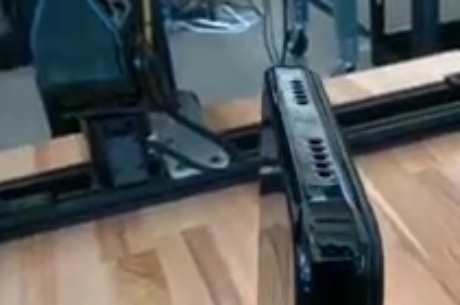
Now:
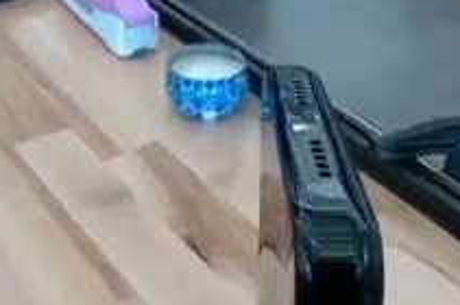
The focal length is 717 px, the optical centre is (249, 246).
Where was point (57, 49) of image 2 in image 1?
out of view
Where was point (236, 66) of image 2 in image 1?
out of view
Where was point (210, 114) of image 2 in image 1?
out of view
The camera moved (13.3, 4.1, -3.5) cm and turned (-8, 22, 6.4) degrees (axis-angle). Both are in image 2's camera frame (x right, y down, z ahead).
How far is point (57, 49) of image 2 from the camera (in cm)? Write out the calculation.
Match in image 1: out of view, so can't triangulate
Estimated depth ≈ 62.7 cm
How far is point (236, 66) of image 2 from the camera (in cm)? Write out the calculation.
Match in image 1: out of view, so can't triangulate
Estimated depth ≈ 53.2 cm
